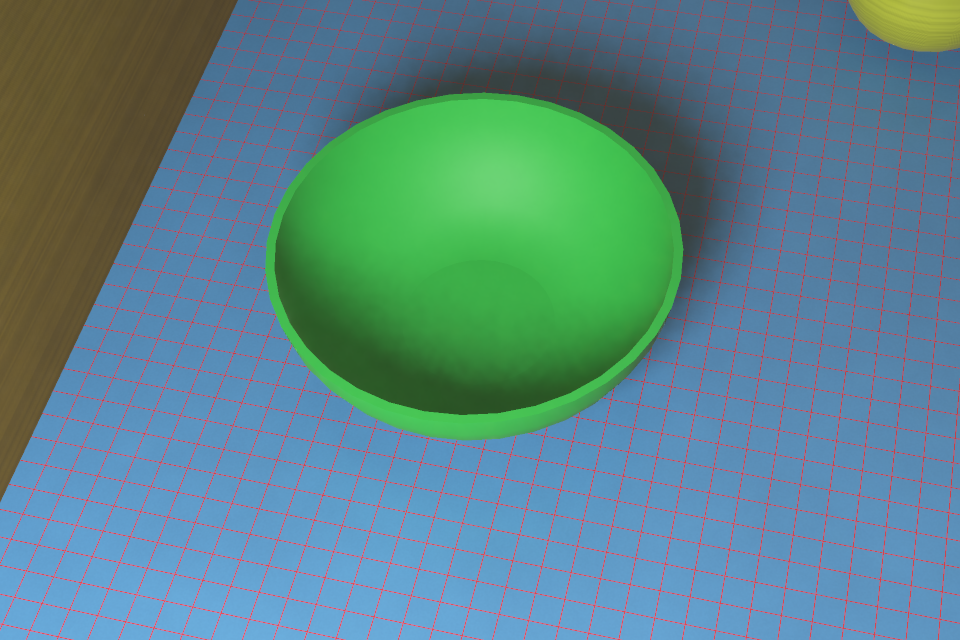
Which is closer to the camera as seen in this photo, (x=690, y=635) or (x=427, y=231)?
(x=690, y=635)

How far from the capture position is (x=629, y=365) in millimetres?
484

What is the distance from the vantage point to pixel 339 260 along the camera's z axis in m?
0.55

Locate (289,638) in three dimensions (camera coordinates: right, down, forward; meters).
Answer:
(-0.059, 0.098, 0.484)

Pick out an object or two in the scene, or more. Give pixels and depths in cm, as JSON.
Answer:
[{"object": "bowl", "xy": [474, 264], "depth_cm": 56.1}]

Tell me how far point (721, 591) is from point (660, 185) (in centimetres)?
13.5

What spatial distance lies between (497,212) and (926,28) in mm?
175

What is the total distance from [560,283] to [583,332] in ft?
0.07

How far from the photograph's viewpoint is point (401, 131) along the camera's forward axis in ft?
1.81

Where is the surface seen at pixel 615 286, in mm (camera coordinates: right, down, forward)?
(47, -12, 541)

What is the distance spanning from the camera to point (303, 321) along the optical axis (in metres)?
0.52

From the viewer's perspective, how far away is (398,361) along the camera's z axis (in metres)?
0.54

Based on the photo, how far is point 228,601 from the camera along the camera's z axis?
0.49 m

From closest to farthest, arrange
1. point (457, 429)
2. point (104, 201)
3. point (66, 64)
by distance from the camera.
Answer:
point (457, 429)
point (66, 64)
point (104, 201)

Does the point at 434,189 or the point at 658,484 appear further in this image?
the point at 434,189

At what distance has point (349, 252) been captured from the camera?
551mm

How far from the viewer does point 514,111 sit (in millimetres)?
551

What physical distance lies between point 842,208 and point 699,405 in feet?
0.34
